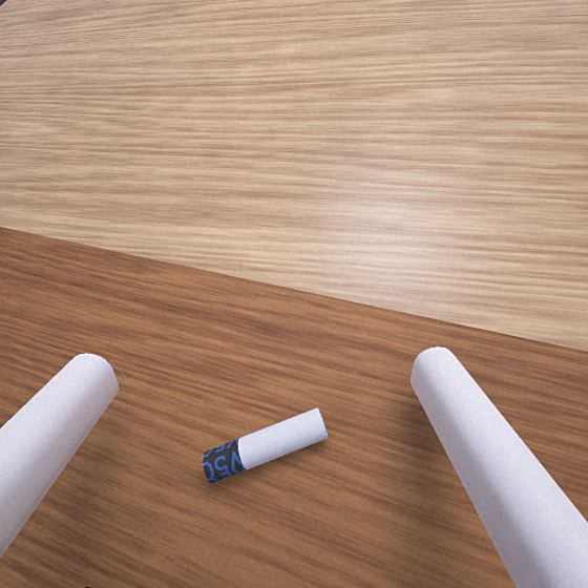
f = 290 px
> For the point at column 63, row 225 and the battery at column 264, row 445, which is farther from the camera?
The point at column 63, row 225
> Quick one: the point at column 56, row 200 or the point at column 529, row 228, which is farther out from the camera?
The point at column 56, row 200
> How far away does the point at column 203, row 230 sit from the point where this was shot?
157 mm
